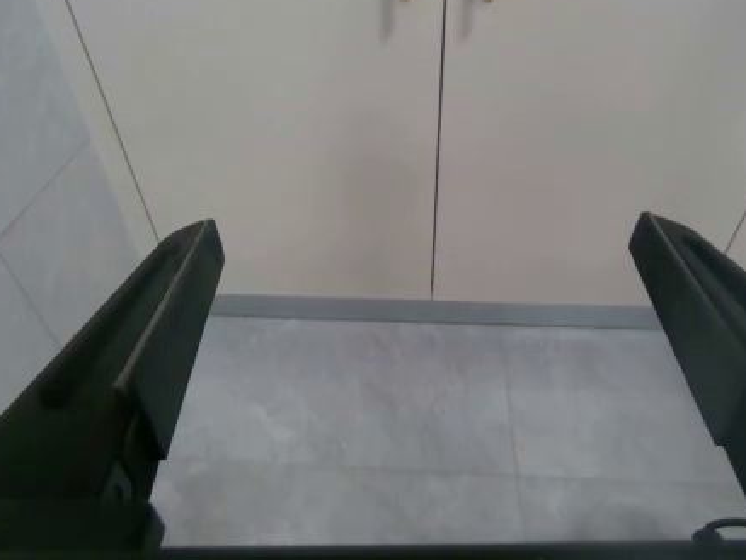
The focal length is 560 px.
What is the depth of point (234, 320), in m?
1.009
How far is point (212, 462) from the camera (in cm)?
82.8
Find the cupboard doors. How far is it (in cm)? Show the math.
Position in the image: (271, 118)
Endpoints: (116, 123), (436, 123)
Size in the image = 436 - 116 = 320 px
Actual size ≈ 40.2 cm
Distance from the camera = focal length · actual size / size in the image = 560 · 40.2 / 320 = 70.3 cm
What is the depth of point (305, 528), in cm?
75.7
